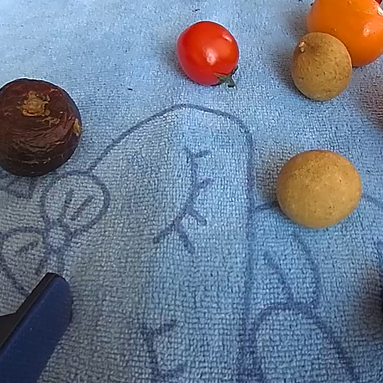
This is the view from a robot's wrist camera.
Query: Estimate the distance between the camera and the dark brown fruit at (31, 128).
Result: I'd estimate 12.5 centimeters.
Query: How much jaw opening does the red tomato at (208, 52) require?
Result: Probably around 2.6 centimeters.
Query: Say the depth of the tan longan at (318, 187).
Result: Depth: 11.1 centimeters.
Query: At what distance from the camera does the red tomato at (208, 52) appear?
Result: Roughly 15.0 centimeters.
